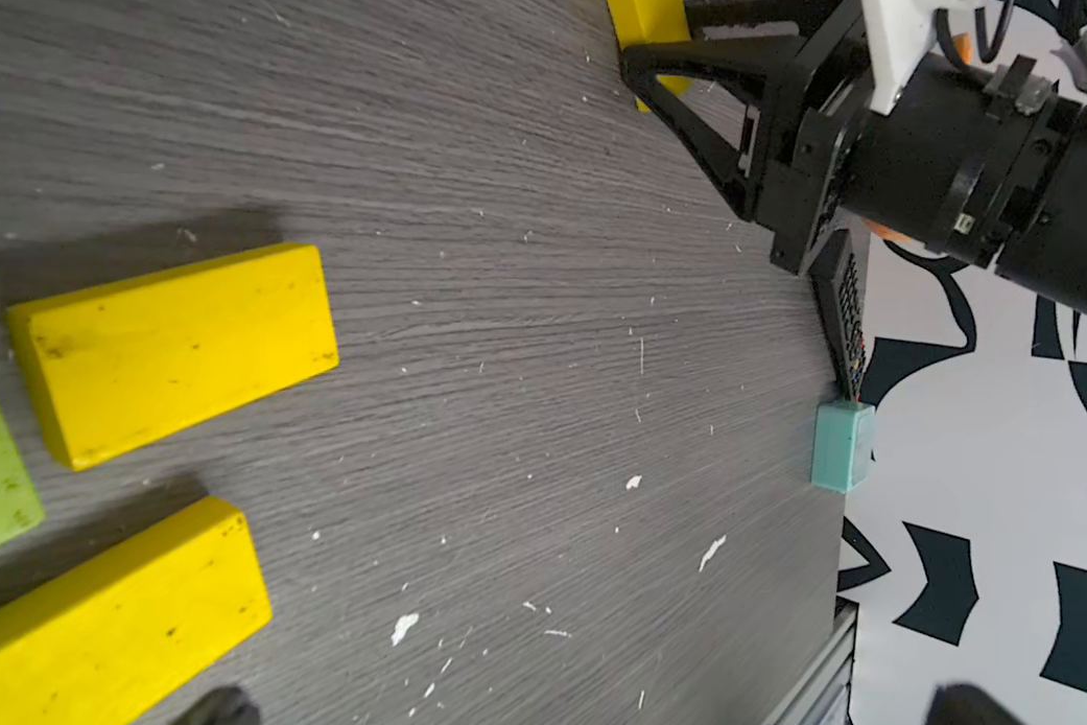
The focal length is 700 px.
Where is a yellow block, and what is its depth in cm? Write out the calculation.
Position in the image: (55, 668)
Edges: (57, 579), (133, 719)
Apparent span = sqrt((133 - 57)^2 + (719 - 579)^2) = 159 px
Actual span: about 3.2 cm
Distance from the camera = focal length * actual span / apparent span = 700 * 3.2 / 159 = 14.1 cm
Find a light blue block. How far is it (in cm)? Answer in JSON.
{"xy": [843, 446], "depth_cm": 54.7}
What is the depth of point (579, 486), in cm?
30.0
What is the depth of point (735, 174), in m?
0.266
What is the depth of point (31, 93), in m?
0.134
